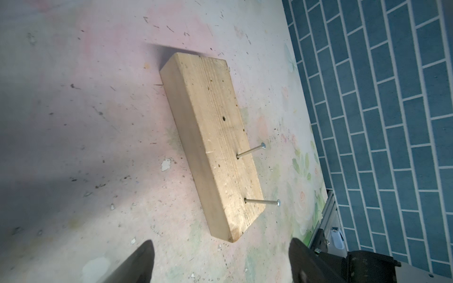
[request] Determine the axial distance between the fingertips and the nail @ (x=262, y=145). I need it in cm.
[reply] 15.0
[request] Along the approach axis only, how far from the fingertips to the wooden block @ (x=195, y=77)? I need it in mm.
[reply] 129
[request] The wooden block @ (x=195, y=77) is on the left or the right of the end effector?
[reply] left
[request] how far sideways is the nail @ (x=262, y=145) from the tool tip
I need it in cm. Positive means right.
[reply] 6.0
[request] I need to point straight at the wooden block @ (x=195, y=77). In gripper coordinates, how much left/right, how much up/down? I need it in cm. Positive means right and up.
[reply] (-2.8, 7.8)
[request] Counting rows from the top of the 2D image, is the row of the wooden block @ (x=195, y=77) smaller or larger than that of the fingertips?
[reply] smaller
